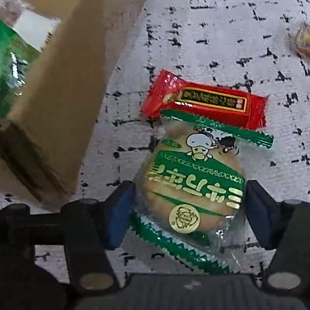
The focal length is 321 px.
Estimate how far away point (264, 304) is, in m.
0.052
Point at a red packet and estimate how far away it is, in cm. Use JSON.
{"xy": [206, 99], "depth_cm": 18.4}
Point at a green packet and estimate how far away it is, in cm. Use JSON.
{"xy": [193, 189], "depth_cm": 13.6}
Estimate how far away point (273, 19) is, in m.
0.238
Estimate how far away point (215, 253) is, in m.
0.125
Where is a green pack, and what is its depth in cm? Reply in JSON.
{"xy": [0, 69], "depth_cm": 11.7}
